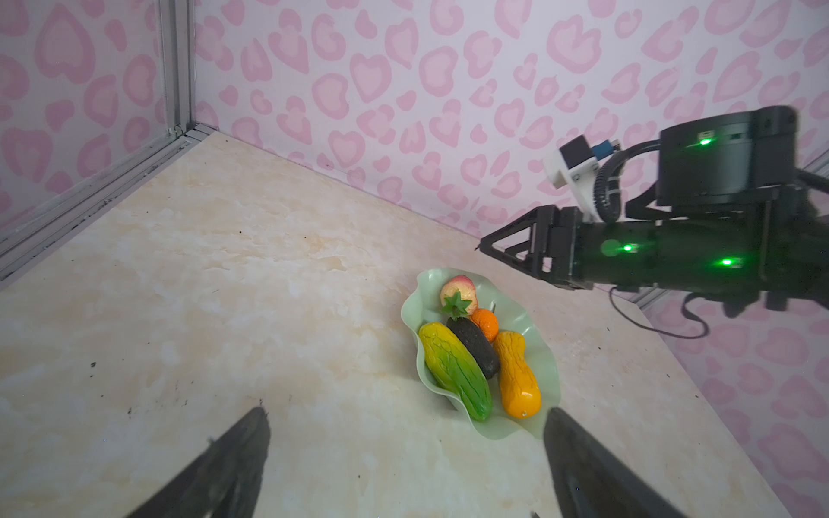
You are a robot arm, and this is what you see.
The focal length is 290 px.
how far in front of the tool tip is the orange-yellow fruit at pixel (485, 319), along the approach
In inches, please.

10.8 in.

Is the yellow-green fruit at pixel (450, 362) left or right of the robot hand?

Right.

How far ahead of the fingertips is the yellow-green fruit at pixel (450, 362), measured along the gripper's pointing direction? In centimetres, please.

19.5 cm.

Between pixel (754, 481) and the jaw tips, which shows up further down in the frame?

Pixel (754, 481).

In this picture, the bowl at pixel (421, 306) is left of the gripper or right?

Right.

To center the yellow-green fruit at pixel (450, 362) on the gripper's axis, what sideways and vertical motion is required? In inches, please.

Right: 2.3 in / down: 6.7 in.

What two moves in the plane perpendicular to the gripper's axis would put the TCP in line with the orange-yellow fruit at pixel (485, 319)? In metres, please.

Right: 0.120 m / down: 0.173 m.

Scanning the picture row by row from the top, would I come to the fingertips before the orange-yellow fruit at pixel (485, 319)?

No.

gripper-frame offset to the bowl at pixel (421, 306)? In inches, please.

Right: 1.1 in / down: 5.6 in / forward: 10.3 in.

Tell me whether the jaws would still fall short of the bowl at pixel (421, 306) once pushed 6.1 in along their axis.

Yes.

